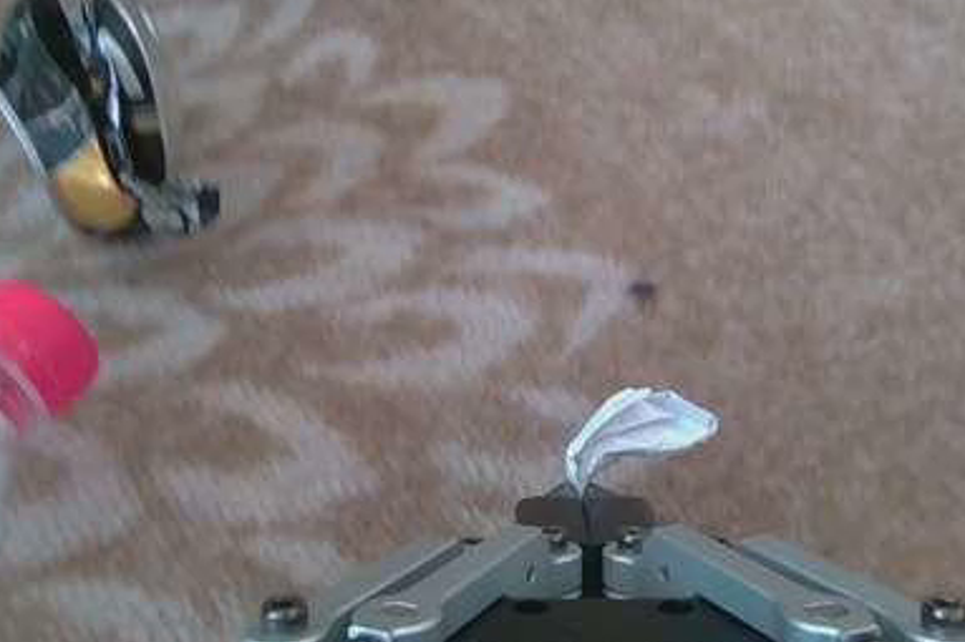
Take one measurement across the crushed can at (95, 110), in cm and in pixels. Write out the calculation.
Real span ≈ 3.6 cm
Edges: (17, 142), (155, 87)
Span in the image = √((155 - 17)² + (142 - 87)²) = 149 px
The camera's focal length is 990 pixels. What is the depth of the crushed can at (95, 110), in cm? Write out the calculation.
Distance = focal length × real span / span in the image = 990 × 3.6 / 149 = 23.9 cm
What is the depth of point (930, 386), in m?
0.277
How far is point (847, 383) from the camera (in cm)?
27.5
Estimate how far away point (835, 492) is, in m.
0.250
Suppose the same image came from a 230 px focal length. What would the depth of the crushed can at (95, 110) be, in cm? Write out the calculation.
Distance = focal length × real span / span in the image = 230 × 3.6 / 149 = 5.6 cm
